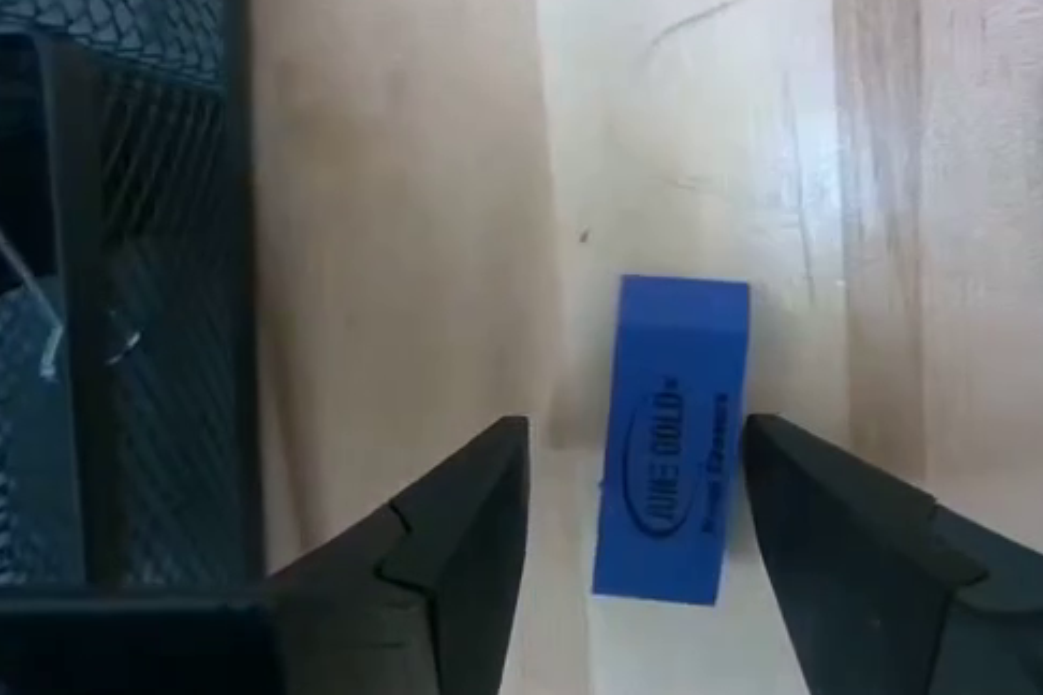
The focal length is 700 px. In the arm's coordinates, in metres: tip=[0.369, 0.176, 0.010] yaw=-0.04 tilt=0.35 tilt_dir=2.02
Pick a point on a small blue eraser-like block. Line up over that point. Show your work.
Small blue eraser-like block: at (677, 438)
Where the gripper would land: (641, 447)
Offset right in the image ≈ 0.006 m
Offset up in the image ≈ 0.003 m
Image right, in the arm's axes = (cos(yaw), sin(yaw)) = (cos(-0.04), sin(-0.04)) = (0.999, -0.040)
Image up, in the arm's axes = (-sin(yaw), cos(yaw)) = (0.040, 0.999)
Move = offset right * image right + offset up * image up = 0.006 * (0.999, -0.040) + 0.003 * (0.040, 0.999) = (0.006, 0.003) m
Target = tip + move = (0.369, 0.176) + (0.006, 0.003) = (0.375, 0.179) m
Length of the move = sqrt(0.006^2 + 0.003^2) = 0.007 m
Lined up before moving (within 0.02 m)? 0.007 < 0.02, so yes
